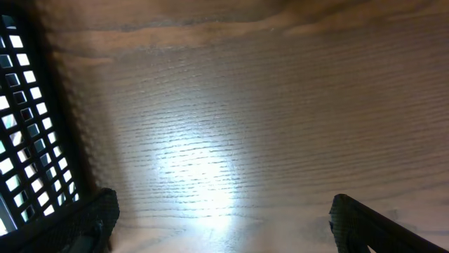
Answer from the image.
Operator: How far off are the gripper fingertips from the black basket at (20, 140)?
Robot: 15.6 cm, roughly.
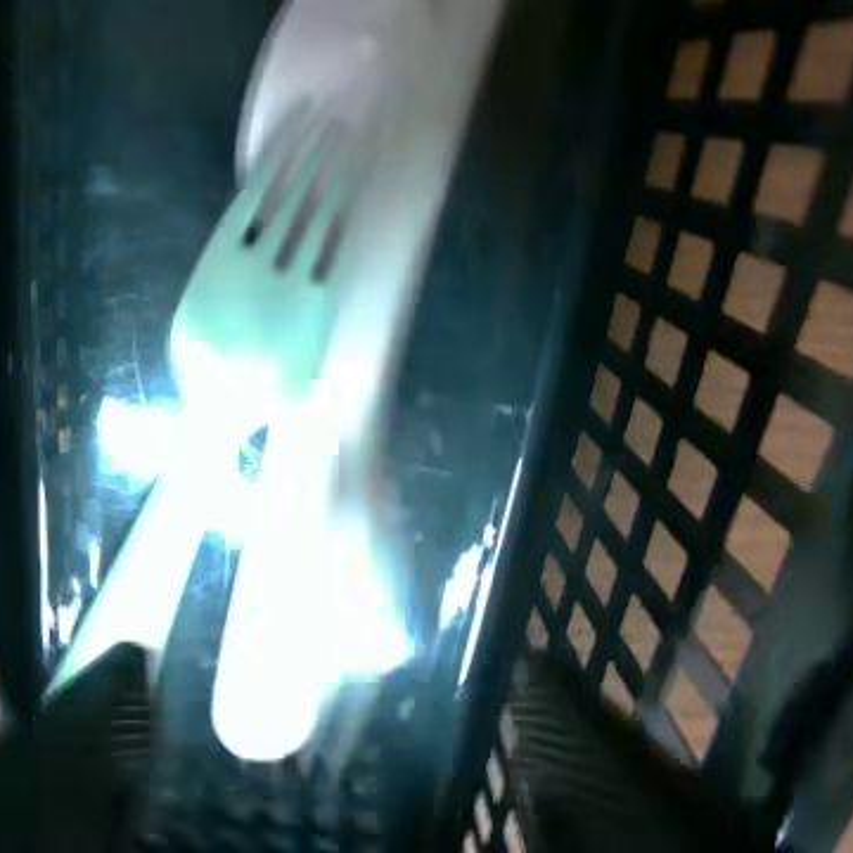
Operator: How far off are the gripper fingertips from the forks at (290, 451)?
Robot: 4.4 cm, roughly.
